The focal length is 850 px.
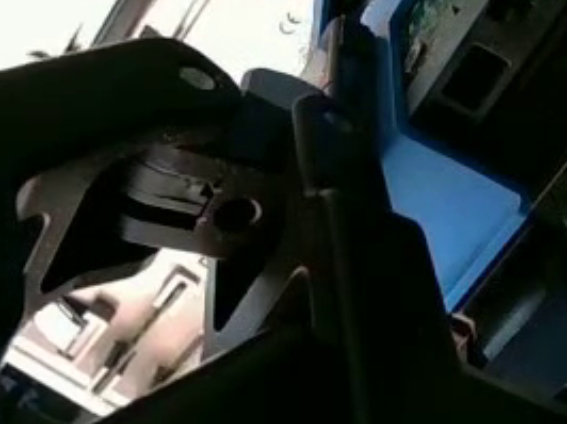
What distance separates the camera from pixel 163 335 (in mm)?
607

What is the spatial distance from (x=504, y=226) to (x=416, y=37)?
0.121 feet

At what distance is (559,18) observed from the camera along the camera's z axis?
0.11 m

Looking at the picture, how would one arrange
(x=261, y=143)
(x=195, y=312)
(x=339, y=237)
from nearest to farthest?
(x=339, y=237) < (x=261, y=143) < (x=195, y=312)

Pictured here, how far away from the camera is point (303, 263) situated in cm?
9.4

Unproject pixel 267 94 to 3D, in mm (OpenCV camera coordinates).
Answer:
(-2, -17, 123)

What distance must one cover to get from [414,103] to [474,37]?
0.01m

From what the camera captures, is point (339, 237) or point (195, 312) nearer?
point (339, 237)

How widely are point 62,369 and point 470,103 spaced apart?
57.7 centimetres

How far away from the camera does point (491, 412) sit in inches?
3.19

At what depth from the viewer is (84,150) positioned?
94 mm

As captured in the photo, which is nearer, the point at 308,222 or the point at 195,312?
the point at 308,222

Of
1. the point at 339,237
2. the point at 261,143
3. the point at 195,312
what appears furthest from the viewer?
the point at 195,312

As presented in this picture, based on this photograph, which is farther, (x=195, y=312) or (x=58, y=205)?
(x=195, y=312)

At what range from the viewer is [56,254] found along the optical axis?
10.2 centimetres

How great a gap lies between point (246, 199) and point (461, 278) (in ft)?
0.14

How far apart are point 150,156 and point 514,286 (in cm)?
5.9

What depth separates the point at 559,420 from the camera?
8.5 centimetres

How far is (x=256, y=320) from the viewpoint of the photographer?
102 millimetres

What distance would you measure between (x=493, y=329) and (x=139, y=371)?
1.742 feet

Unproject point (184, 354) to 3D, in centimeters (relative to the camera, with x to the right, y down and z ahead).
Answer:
(-6.9, 10.1, 61.4)

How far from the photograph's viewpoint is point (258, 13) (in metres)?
0.29

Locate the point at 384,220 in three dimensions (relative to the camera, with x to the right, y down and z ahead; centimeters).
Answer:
(1.2, 0.1, 9.8)
